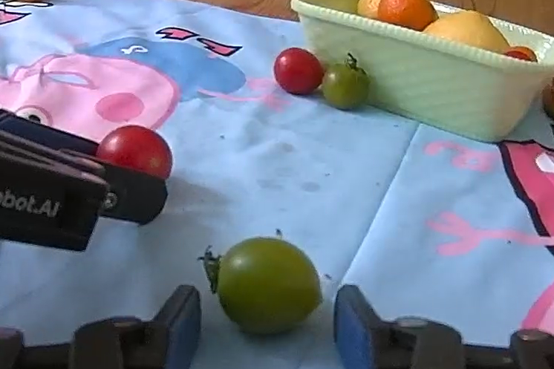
1. relative to the camera, is the green tomato at (x=269, y=295) farther or closer than the red tomato at (x=134, y=152)?
A. closer
B. farther
A
2. Is the green tomato at (x=269, y=295) more than 6 cm in width?
A. No
B. Yes
A
3. In the frame, is the green tomato at (x=269, y=295) to the right or to the left of the red tomato at (x=134, y=152)?
A. right
B. left
A
4. If the green tomato at (x=269, y=295) were slid to the red tomato at (x=134, y=152), which way would it move in the image, down or up?
A. down
B. up
B
